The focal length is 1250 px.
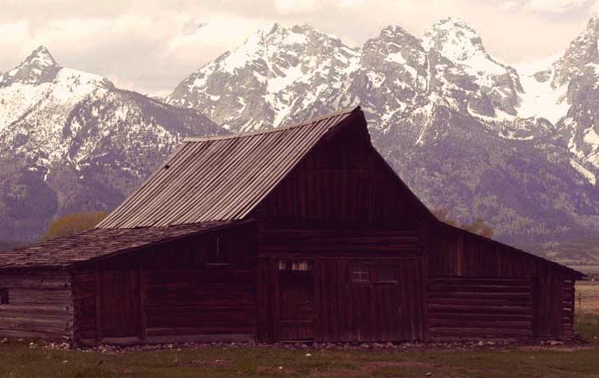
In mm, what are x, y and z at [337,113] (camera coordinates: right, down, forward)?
(1518, -3036, 50252)

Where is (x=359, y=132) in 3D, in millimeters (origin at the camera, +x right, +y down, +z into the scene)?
(2333, -2200, 48576)

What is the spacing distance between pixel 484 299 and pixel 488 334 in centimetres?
141

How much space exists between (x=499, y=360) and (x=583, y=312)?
33.9m

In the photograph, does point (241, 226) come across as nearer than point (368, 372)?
No

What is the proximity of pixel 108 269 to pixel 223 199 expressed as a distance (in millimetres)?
6911

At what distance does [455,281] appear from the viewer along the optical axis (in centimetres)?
4964

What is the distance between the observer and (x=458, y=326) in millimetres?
49712

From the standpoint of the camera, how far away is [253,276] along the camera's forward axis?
46.9 metres

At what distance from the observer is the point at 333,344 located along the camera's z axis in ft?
155

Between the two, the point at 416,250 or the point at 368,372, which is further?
the point at 416,250

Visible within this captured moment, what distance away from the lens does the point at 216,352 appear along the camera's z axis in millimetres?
41940

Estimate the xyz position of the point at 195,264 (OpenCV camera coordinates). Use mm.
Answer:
(-3821, 2779, 45980)

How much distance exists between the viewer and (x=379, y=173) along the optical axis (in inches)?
1925

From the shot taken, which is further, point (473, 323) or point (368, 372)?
point (473, 323)

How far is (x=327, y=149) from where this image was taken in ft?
159

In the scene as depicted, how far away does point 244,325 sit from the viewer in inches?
1840

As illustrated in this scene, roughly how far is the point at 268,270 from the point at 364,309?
415 cm

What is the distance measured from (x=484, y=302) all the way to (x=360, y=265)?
214 inches

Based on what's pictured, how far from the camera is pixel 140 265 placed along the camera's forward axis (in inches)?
1770

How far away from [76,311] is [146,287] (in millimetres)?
2840
